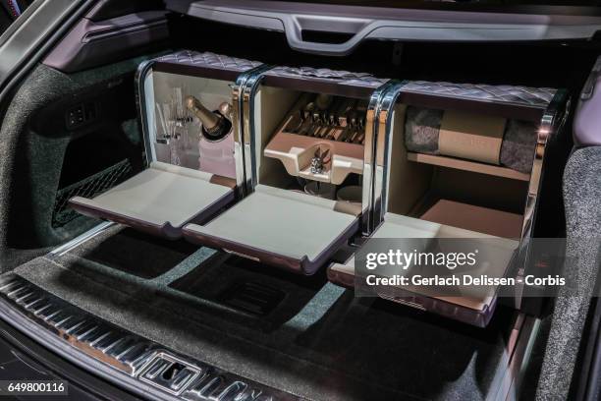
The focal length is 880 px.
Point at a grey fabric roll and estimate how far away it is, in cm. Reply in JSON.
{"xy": [509, 147], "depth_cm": 205.3}
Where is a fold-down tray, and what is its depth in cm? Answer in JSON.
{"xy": [434, 296], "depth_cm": 192.2}
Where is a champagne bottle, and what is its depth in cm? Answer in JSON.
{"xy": [209, 120], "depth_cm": 240.3}
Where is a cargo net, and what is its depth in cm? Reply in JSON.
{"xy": [87, 191], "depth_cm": 248.6}
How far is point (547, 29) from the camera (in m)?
1.92
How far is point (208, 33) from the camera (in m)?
2.53
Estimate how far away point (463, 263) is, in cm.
204.8
